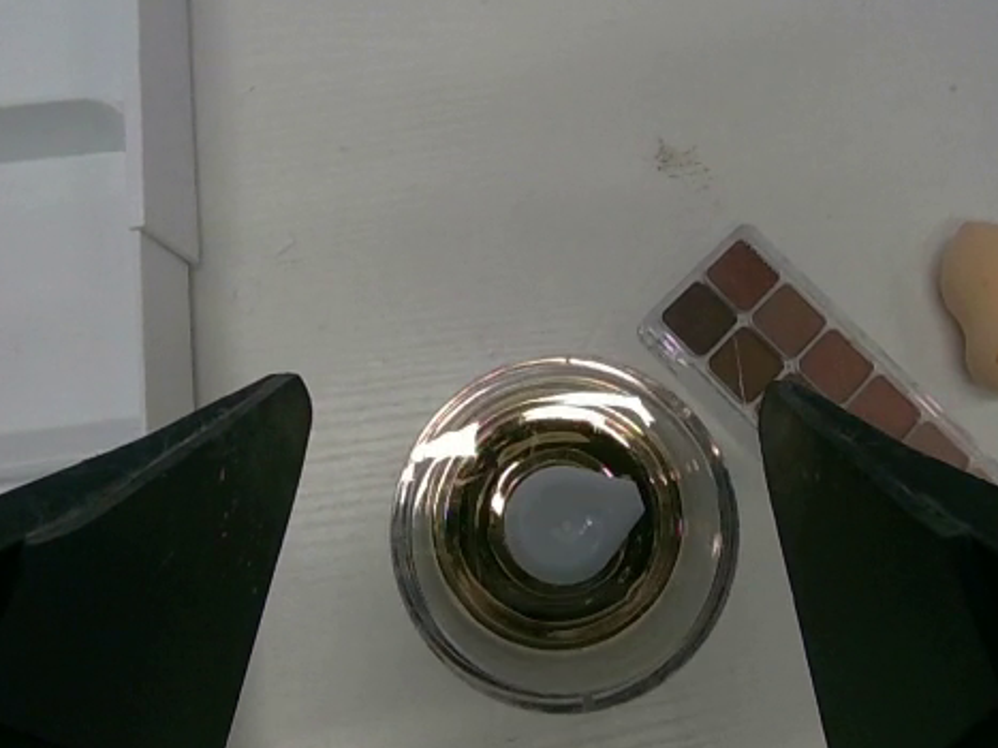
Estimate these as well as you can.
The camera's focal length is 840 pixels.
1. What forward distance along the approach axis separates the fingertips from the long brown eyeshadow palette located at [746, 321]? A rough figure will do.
~9 cm
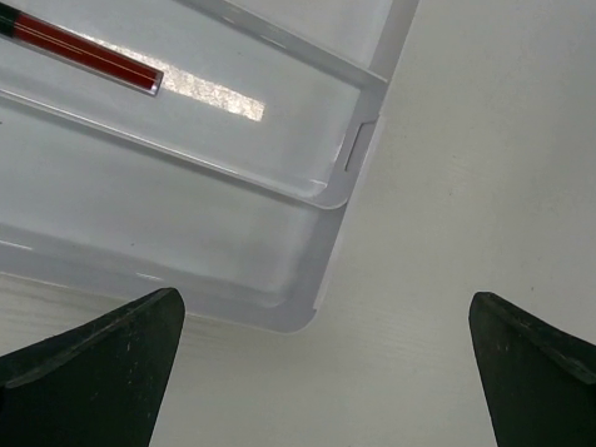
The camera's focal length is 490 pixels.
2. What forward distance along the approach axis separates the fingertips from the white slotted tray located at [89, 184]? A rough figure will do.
~10 cm
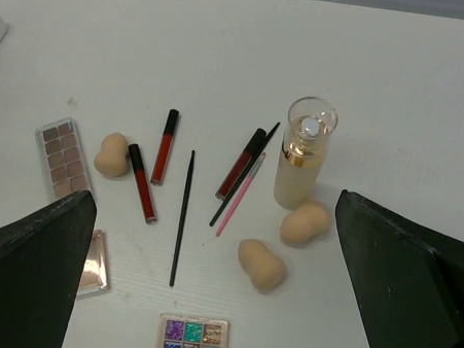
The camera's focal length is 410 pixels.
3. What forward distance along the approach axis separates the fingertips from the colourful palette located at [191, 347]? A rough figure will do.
~3 cm
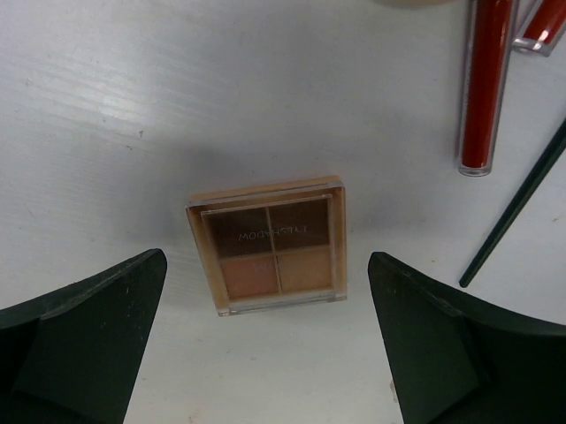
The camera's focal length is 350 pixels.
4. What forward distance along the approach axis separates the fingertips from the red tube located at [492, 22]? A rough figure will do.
~4 cm
